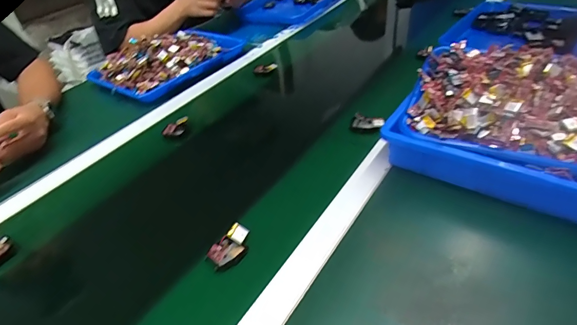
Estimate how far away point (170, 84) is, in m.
0.890
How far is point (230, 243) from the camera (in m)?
0.449
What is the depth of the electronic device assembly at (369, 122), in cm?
65.1
